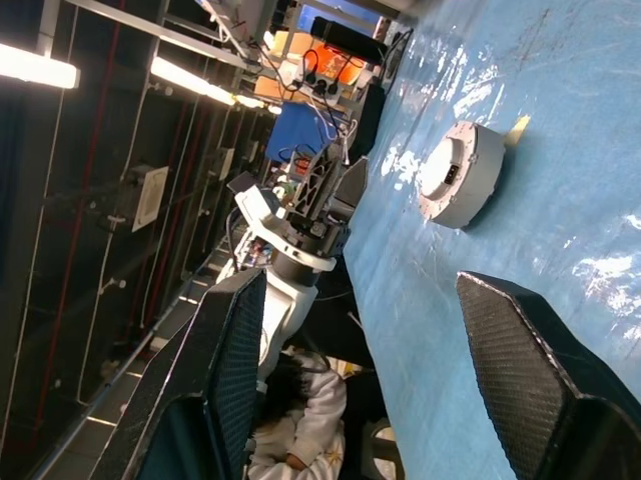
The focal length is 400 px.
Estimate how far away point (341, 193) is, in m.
0.356
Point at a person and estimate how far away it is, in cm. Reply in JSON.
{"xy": [299, 440], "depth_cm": 103.7}
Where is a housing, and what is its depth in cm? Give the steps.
Position in the image: (462, 174)
Edges: (439, 223), (479, 124)
Size in the image = sqrt((479 - 439)^2 + (223 - 124)^2) = 107 px
Real size: about 8.6 cm
Depth = focal length * real size / size in the image = 400 * 8.6 / 107 = 32.1 cm
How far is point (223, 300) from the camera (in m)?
0.079
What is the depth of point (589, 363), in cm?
6.4
